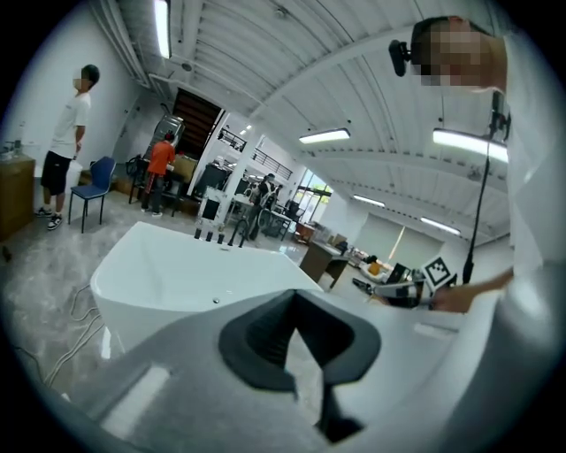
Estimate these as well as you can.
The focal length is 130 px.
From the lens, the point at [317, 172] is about 4.6 meters away.
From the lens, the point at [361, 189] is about 4.4 meters away.
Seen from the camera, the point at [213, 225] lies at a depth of 2.8 meters.
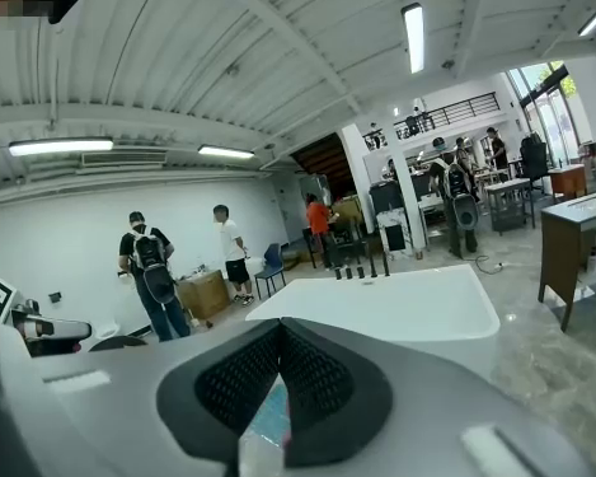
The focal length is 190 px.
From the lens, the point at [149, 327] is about 2.7 meters away.
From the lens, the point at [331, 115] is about 3.4 meters away.
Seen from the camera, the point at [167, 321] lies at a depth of 2.1 meters.
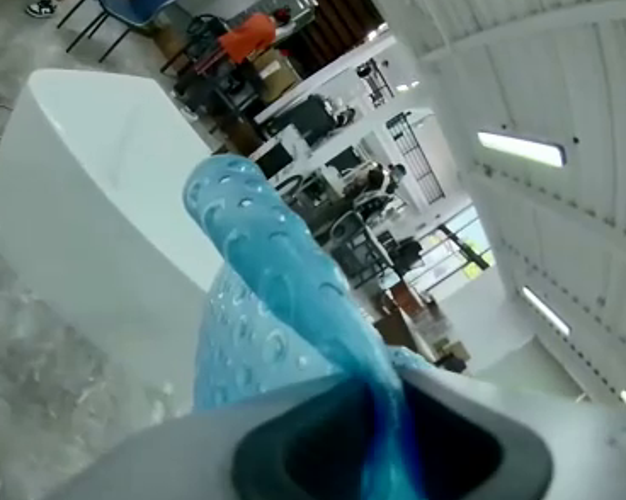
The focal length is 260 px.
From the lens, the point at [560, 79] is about 1.2 meters away.
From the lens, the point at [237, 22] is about 2.8 meters away.
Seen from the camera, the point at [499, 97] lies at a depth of 2.1 meters.
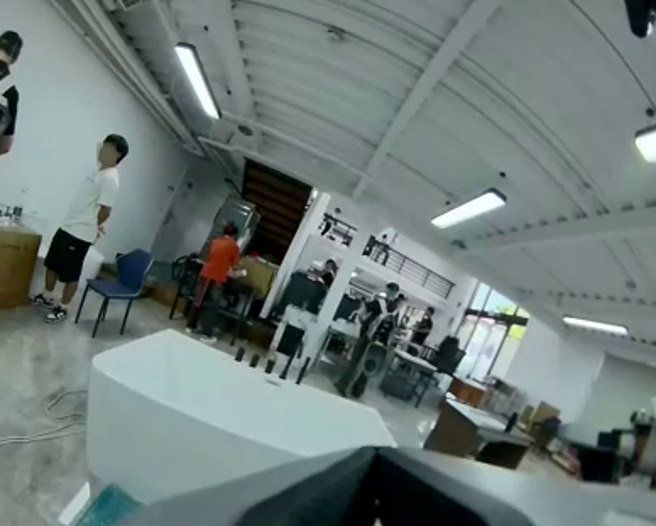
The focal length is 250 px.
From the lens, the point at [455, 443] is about 1.5 meters away.
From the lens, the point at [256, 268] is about 4.0 meters away.
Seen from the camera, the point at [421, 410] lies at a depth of 3.5 meters.
